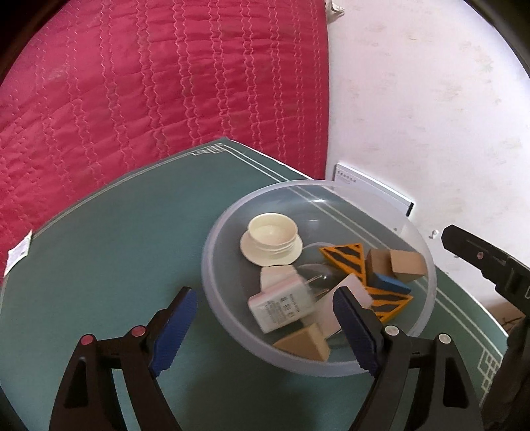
width of the cream cup? No need to be exact.
Close to 0.05 m.
Now find how far the cream cup at pixel [273, 232] is from the tan block at pixel [409, 265]. No need to be exact.
Around 0.14 m.
